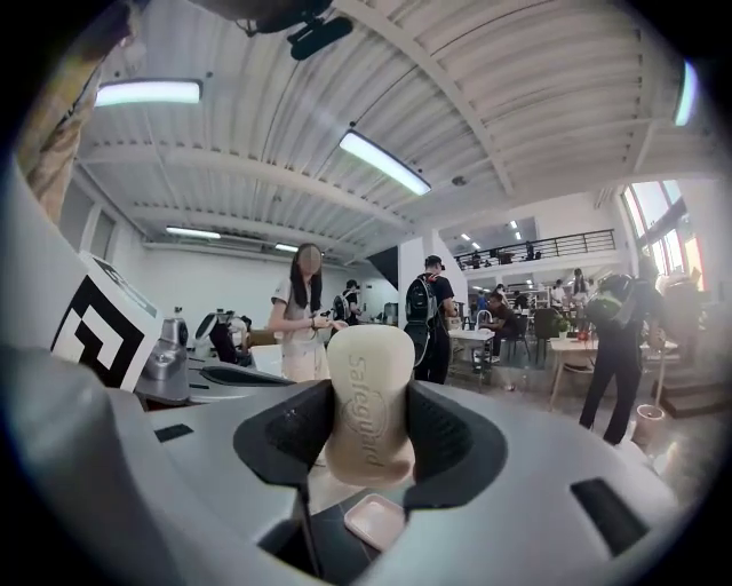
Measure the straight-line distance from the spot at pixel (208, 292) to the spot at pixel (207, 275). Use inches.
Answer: Approx. 19.3 inches.
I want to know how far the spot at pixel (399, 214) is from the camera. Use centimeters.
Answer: Approx. 338.4 centimeters.
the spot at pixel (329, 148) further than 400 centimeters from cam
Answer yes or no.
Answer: No.
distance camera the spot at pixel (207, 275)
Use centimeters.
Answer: Approx. 386.7 centimeters.
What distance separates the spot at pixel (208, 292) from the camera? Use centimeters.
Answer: Approx. 389.6 centimeters.
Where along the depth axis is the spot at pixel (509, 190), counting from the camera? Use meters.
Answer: Approx. 1.942 meters.
